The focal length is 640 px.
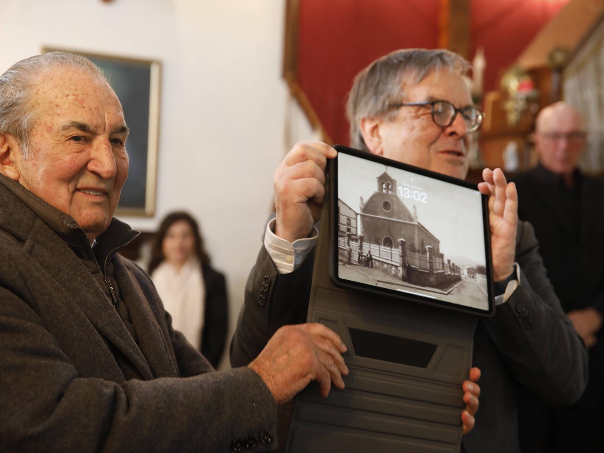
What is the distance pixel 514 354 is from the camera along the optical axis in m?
1.59

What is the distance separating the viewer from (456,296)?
1367 mm

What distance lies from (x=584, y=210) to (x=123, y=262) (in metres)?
2.50

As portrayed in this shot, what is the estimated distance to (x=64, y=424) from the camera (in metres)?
1.00

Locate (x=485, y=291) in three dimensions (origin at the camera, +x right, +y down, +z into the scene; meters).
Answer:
(0.41, 0.15, 1.43)

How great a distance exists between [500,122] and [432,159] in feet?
11.3

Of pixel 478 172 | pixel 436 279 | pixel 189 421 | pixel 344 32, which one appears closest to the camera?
pixel 189 421

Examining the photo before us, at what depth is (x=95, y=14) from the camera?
4458 mm

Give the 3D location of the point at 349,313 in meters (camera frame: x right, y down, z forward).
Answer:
(0.10, 0.18, 1.29)

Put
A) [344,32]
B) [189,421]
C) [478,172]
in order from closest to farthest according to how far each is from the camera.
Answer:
[189,421] < [478,172] < [344,32]

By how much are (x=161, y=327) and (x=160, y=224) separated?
288 cm

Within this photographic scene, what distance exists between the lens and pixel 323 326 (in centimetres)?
126

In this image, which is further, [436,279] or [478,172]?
[478,172]

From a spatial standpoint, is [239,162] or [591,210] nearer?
[591,210]

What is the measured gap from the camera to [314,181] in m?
1.33

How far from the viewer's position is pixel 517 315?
5.01 feet

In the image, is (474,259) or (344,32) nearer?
(474,259)

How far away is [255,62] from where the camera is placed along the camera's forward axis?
4.84 m

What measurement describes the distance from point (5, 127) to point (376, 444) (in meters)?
0.98

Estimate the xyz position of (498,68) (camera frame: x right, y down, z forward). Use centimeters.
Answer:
(179, -144, 577)

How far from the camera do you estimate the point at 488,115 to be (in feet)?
16.4

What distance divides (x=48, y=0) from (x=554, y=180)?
11.4ft

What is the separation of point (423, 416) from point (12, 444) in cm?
77
